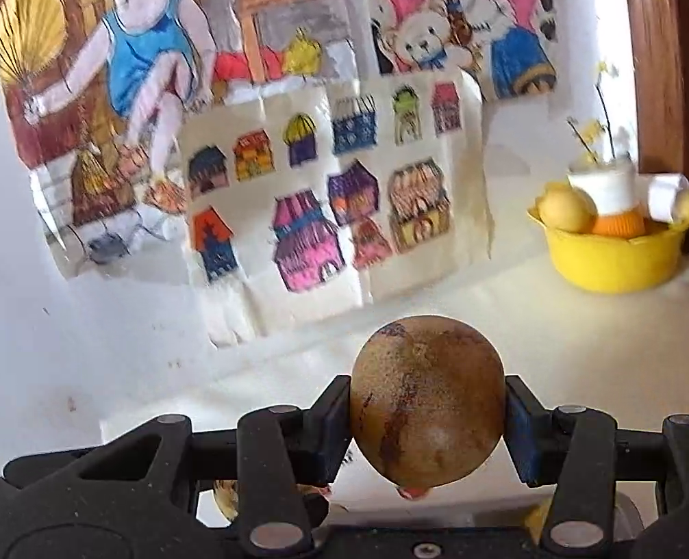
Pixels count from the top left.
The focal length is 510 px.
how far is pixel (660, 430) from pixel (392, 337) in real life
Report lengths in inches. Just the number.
14.5

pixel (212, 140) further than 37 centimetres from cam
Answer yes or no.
yes

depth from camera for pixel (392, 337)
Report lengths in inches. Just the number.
5.0

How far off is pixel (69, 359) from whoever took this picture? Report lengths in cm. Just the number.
53.0

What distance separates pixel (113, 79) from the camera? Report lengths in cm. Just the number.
44.5

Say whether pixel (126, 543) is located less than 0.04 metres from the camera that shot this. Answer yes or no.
no

